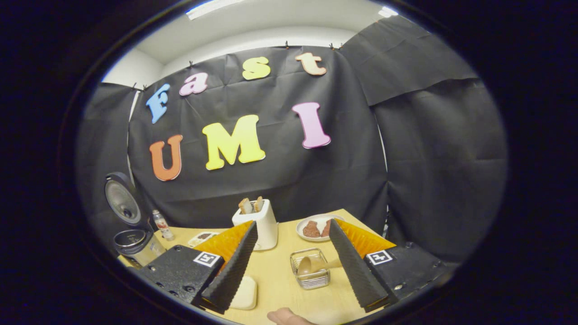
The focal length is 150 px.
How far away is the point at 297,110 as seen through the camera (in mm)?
809

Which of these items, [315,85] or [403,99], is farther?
[315,85]

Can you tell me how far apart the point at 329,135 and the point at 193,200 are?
0.953 meters

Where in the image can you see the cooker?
(135,242)

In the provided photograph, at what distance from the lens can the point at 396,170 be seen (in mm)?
762

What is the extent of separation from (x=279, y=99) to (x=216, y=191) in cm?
73.1

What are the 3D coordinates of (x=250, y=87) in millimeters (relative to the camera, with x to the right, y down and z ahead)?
(-249, -566, 789)

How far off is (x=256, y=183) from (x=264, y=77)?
30.87 inches

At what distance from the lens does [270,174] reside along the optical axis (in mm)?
805

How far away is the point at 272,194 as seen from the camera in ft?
2.645

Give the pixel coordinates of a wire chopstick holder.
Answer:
[310, 271]

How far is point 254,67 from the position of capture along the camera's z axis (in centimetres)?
78.7

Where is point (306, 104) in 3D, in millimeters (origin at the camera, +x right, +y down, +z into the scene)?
(105, -422, 813)

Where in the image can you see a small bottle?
(162, 225)

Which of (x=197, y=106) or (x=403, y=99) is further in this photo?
(x=197, y=106)

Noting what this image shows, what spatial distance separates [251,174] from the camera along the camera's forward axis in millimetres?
794

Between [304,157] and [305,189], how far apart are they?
0.689ft

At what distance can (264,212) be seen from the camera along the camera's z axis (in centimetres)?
48.2

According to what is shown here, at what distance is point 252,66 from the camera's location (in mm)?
785

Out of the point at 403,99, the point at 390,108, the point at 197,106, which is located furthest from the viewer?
the point at 197,106
